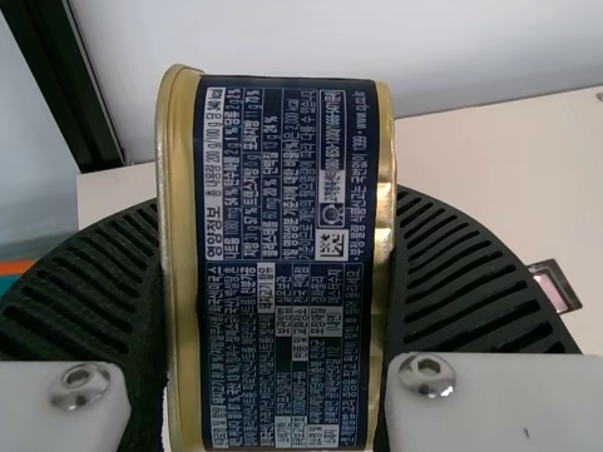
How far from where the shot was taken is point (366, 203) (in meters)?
0.10

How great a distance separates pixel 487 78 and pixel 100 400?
24.56 inches

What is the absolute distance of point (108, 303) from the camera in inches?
3.56

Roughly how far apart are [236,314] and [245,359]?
1.0 cm

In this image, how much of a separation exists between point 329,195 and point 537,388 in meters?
0.05

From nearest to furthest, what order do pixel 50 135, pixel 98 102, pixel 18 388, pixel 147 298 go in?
pixel 18 388 → pixel 147 298 → pixel 98 102 → pixel 50 135

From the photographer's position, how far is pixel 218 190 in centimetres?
9.7

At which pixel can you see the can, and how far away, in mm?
(285, 261), 101 mm

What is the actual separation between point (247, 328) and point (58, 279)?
38mm

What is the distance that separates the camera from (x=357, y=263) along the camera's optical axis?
0.10 metres

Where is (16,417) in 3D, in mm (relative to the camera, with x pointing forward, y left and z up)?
(64, 36, -24)

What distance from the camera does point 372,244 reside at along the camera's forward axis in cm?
10.1

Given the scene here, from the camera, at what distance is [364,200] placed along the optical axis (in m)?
0.10

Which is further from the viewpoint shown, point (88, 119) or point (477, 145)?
point (477, 145)

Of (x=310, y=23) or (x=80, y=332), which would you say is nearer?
(x=80, y=332)

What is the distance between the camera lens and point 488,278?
0.10m

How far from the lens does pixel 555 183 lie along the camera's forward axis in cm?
51.2

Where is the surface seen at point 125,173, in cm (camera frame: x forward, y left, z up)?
(48.6, 17.4, 5.3)
